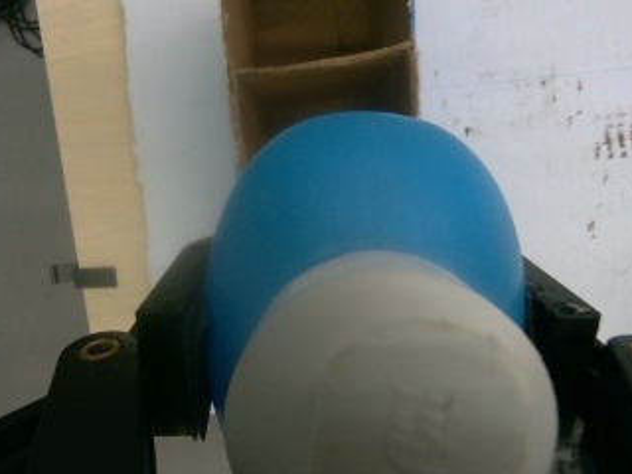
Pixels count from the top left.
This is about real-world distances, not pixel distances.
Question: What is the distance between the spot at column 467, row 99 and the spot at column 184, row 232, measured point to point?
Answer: That's roughly 28.9 centimetres.

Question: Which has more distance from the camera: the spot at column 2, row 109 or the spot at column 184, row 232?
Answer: The spot at column 2, row 109 is deeper.

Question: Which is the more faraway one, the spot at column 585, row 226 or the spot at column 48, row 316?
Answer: Looks like the spot at column 48, row 316.

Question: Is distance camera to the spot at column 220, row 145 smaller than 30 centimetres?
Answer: No.

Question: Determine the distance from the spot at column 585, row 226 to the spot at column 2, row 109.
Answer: Roughly 127.0 centimetres in a straight line.

